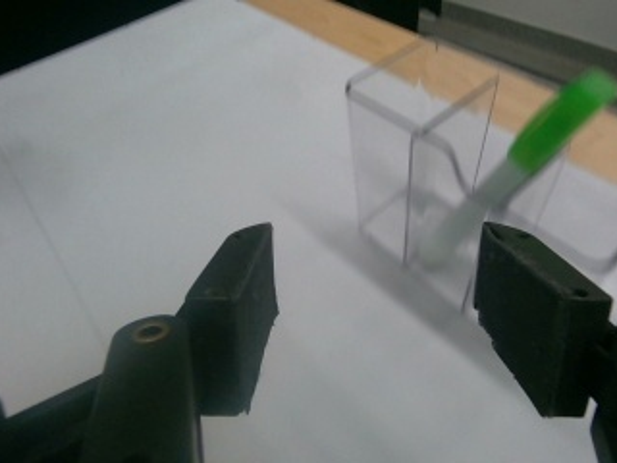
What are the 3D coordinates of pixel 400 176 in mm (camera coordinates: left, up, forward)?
(-44, 26, 196)

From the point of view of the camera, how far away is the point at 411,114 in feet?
0.751

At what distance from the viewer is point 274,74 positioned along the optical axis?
1.300ft

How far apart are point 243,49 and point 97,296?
0.954 feet

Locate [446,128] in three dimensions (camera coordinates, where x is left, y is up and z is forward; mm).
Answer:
(-61, 45, 180)

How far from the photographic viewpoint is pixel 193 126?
0.360 metres

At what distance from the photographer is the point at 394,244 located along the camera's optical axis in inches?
9.56

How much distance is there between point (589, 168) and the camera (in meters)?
0.298

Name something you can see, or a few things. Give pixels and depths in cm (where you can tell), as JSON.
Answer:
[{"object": "box", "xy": [394, 145], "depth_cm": 18.6}, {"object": "marker", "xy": [556, 120]}]

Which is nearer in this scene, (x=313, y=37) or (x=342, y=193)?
(x=342, y=193)

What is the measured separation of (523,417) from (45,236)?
0.314 metres

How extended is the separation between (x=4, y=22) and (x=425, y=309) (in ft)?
1.899

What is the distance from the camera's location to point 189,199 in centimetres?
30.5

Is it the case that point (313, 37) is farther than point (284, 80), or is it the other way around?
point (313, 37)

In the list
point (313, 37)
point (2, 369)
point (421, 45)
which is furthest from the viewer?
point (313, 37)

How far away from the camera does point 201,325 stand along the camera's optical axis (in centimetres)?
7.1

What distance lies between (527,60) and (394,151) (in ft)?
5.351

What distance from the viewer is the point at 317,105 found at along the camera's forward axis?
1.173 feet
